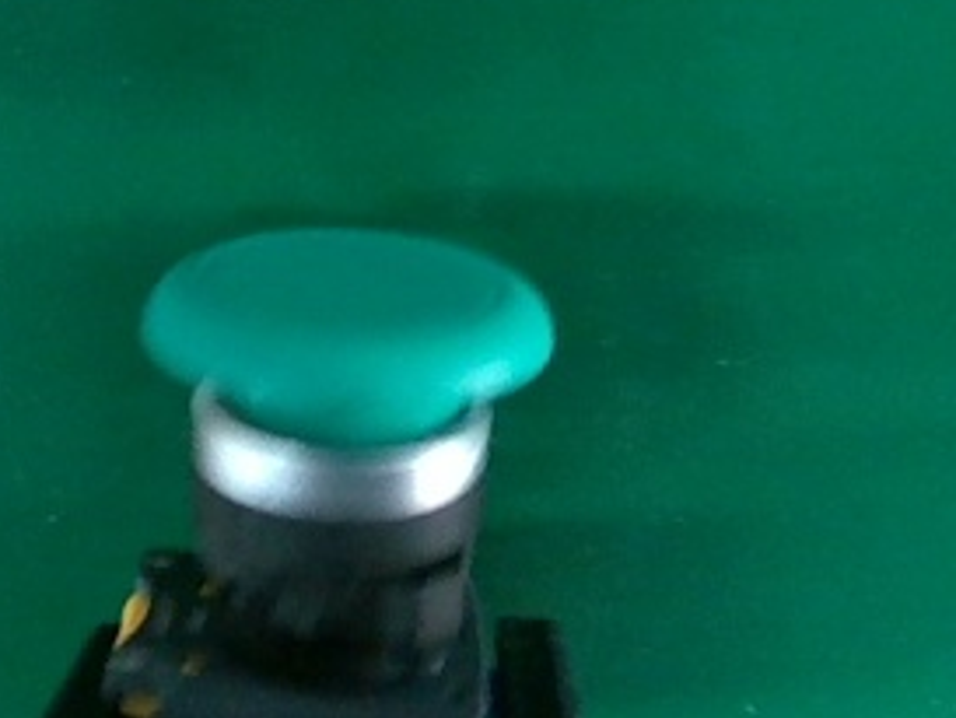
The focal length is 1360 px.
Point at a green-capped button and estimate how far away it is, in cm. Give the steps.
Position in the image: (344, 337)
Endpoints: (145, 337), (551, 337)
Apparent span = 551 - 145 = 406 px
Real span: about 3.7 cm
Depth = focal length * real span / apparent span = 1360 * 3.7 / 406 = 12.4 cm
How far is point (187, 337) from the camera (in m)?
0.12
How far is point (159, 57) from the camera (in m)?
0.15
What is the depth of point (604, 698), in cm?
17.9
